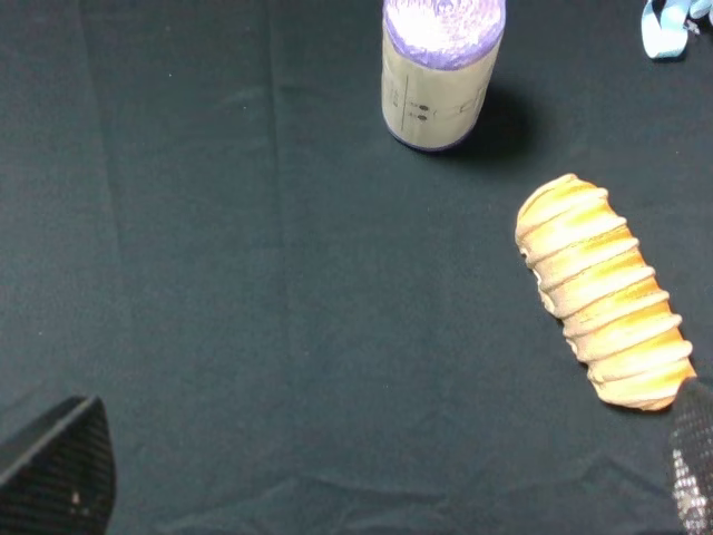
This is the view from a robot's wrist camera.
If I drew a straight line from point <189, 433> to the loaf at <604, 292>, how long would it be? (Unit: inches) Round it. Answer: 10 in
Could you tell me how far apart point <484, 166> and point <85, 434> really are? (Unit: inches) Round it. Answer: 15 in
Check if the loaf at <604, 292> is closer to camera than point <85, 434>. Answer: no
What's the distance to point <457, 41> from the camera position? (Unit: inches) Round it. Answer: 14 in
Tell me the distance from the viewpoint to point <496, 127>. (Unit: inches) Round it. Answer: 18 in
